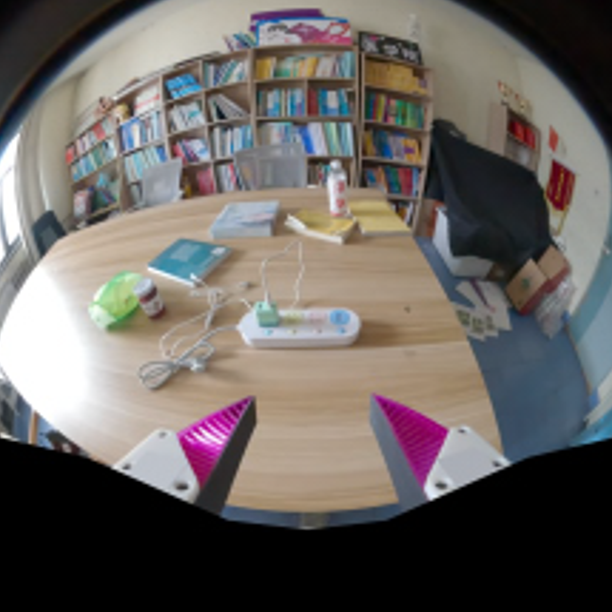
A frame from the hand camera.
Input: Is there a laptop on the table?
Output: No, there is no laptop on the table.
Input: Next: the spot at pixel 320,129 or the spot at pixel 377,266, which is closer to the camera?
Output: The spot at pixel 377,266 is the nearer one.
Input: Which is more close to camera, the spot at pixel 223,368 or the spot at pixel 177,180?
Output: Closer: the spot at pixel 223,368
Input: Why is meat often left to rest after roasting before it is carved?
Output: Resting helps the meat keep its juices when it is cut.
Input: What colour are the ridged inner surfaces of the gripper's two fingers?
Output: They are bright magenta pink.
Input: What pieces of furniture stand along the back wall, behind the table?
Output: Wooden bookshelves
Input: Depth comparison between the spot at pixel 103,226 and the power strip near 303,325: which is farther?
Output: The spot at pixel 103,226, by depth.
